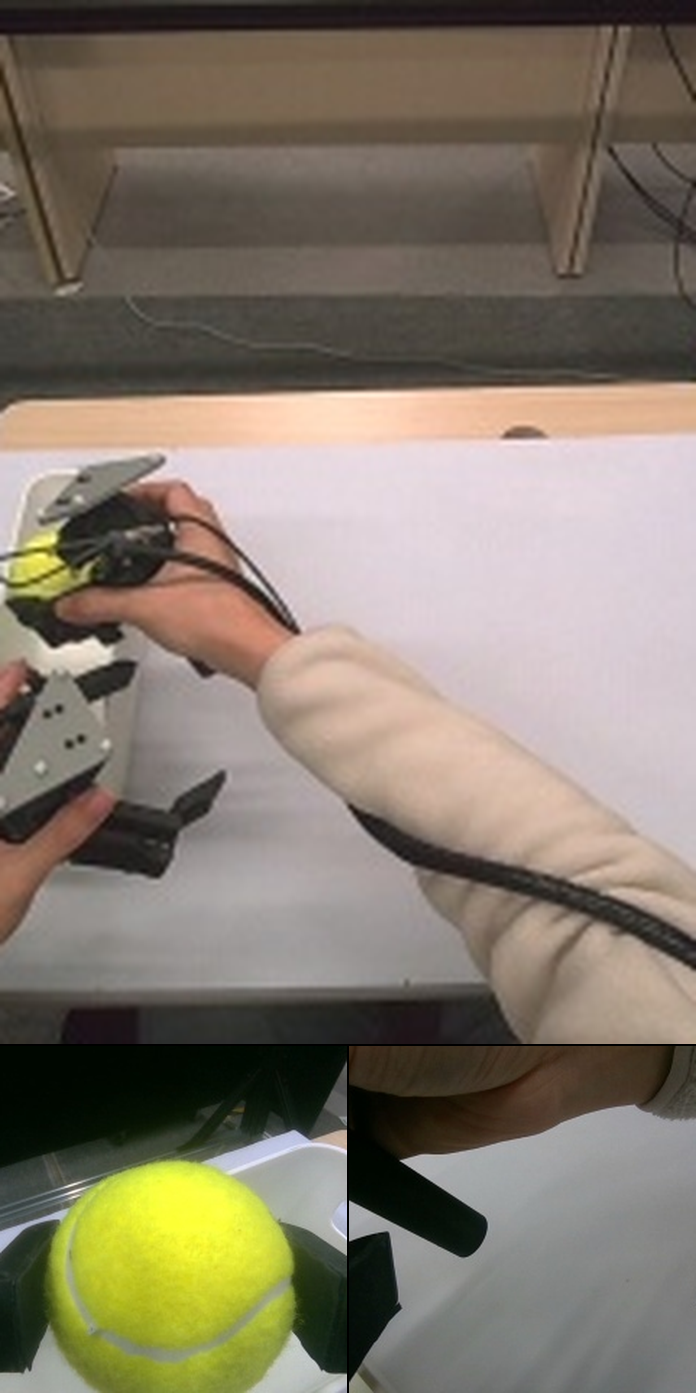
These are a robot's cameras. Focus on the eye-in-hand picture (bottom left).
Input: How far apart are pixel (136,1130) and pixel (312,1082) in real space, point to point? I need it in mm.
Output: 714
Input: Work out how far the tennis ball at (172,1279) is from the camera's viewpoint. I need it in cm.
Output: 6.8
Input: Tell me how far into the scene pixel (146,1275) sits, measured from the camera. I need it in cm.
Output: 6.8
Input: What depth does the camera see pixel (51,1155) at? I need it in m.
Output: 1.269
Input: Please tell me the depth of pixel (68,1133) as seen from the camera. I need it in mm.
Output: 1123
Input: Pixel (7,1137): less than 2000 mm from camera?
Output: Yes
